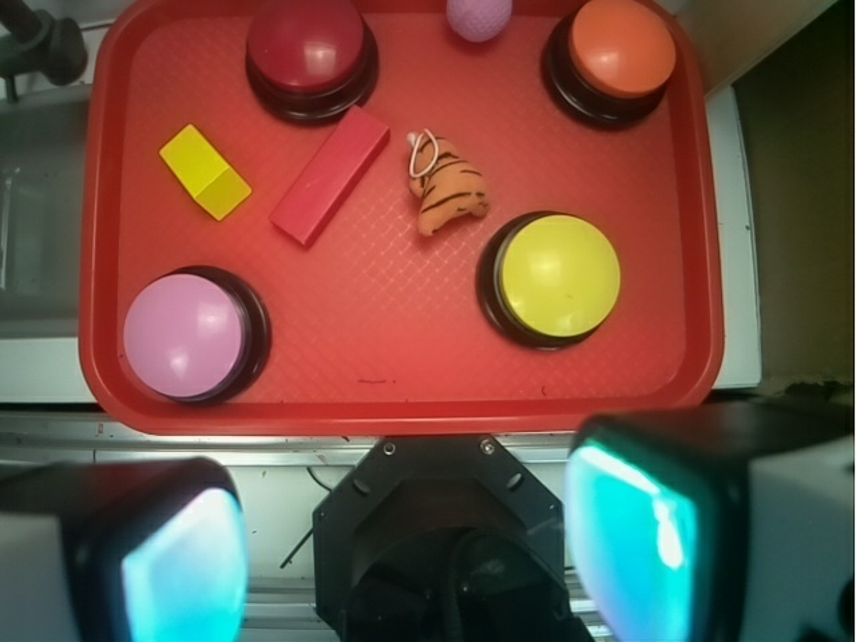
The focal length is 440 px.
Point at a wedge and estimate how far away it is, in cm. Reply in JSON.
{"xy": [203, 170], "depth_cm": 26.1}
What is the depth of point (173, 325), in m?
0.244
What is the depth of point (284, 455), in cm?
27.7
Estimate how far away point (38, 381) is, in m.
0.279
